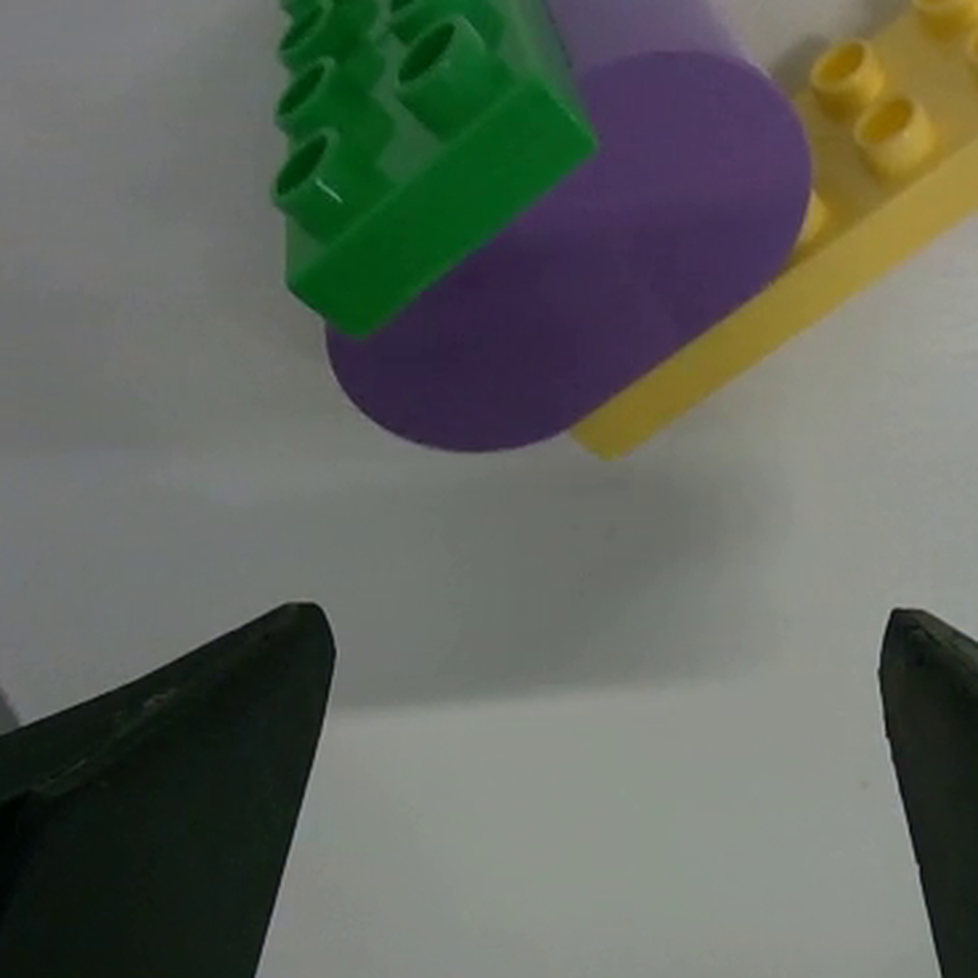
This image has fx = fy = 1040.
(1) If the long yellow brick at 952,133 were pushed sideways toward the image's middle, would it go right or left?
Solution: left
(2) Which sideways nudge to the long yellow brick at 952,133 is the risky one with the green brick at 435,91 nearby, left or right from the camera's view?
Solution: left
